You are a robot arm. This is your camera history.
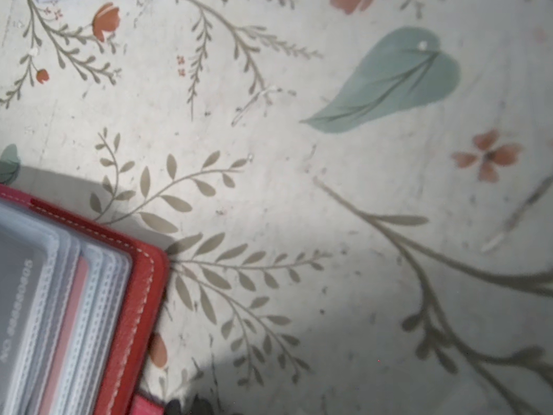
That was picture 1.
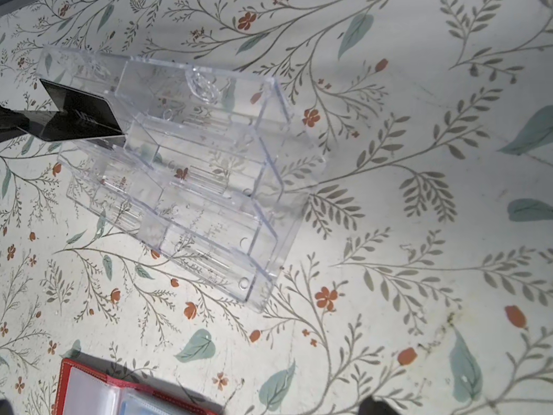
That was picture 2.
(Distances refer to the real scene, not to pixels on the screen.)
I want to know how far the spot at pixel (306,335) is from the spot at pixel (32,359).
27.0 cm
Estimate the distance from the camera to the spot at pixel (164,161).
29.6 cm
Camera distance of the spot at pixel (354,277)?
22.4 cm
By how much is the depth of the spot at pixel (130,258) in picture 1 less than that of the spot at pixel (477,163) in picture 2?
13.0 cm
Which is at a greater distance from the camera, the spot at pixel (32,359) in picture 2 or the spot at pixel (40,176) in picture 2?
the spot at pixel (40,176) in picture 2
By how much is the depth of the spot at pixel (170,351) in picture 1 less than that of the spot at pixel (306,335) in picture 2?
12.8 cm
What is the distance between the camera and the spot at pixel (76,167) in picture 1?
10.9 cm
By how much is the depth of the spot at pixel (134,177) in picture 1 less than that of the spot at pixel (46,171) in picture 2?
24.9 cm
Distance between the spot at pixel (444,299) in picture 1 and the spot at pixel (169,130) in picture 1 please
8.2 cm
